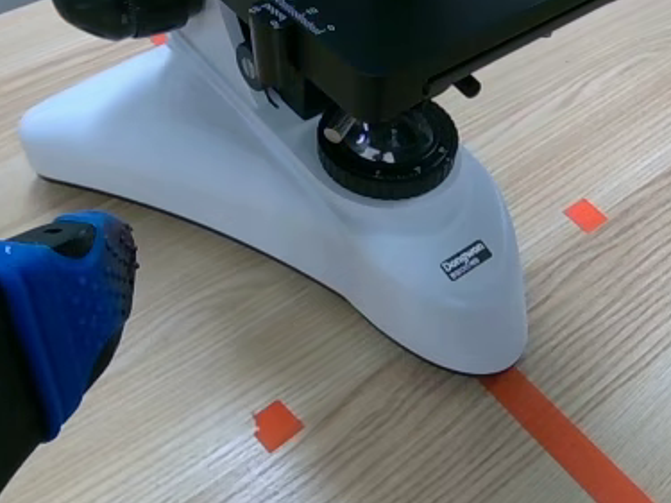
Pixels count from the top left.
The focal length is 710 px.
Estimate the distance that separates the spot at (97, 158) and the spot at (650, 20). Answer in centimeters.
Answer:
41 cm
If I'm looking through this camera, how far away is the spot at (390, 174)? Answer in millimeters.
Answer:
303 mm
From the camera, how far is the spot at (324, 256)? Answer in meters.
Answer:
0.33 m
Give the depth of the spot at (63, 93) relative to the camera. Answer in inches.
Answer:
16 in
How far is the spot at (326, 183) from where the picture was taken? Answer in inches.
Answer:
12 in
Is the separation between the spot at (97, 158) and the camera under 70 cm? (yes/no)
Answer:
yes
